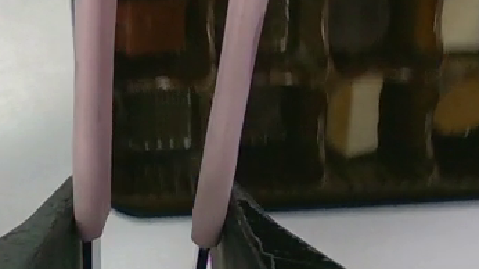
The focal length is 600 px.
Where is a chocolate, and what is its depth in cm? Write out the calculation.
Location: (360, 3)
Edges: (328, 14), (389, 14)
Size in the image = 389 - 328 = 61 px
Real size: about 2.3 cm
Distance = focal length * real size / size in the image = 600 * 2.3 / 61 = 22.6 cm
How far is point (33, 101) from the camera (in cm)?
27.1
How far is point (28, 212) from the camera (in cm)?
28.7
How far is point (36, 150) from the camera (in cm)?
27.8
